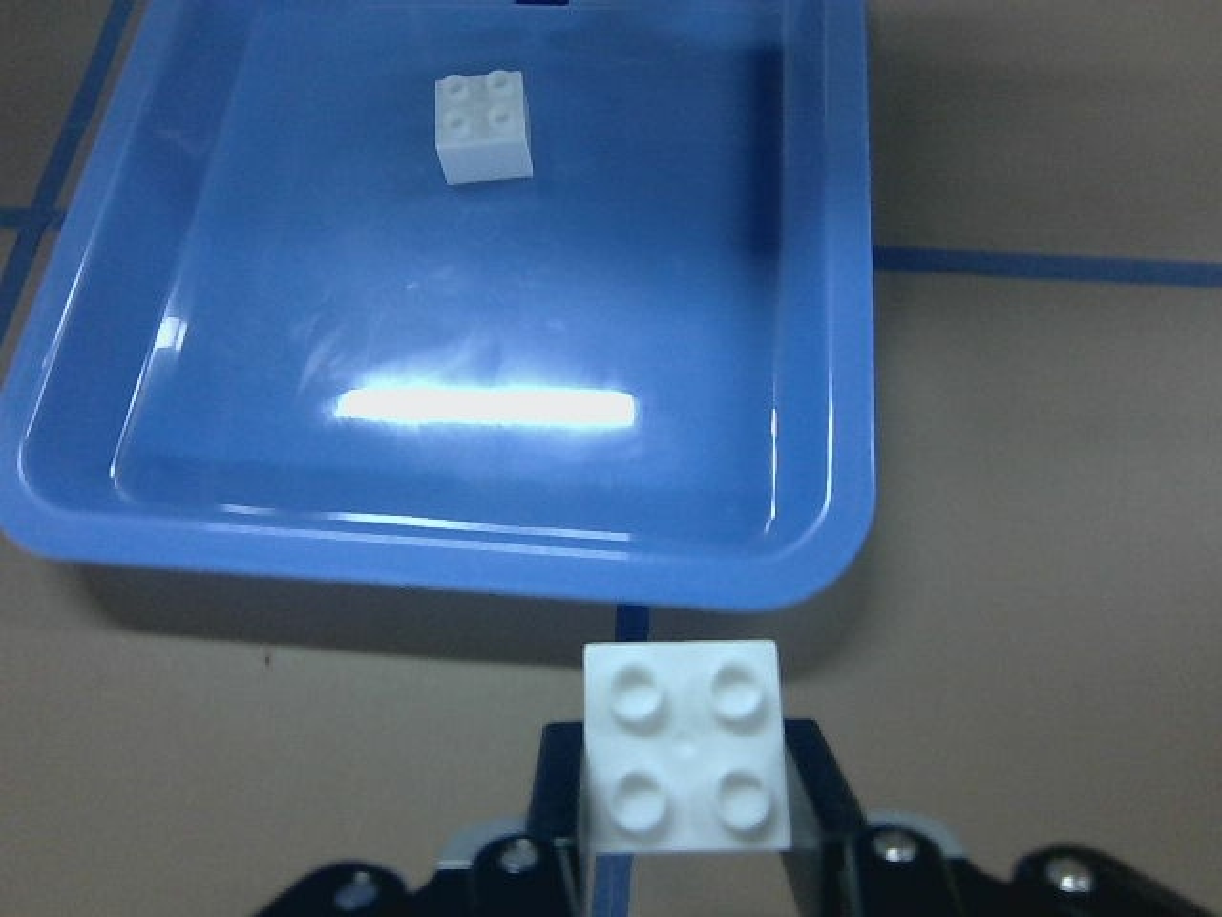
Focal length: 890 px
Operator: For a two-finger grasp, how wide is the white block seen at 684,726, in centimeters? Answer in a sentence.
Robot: Edge to edge, the white block seen at 684,726 spans 3.1 cm.
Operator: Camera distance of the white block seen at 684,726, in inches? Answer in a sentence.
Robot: The distance between the lens and the white block seen at 684,726 is 5.6 in.
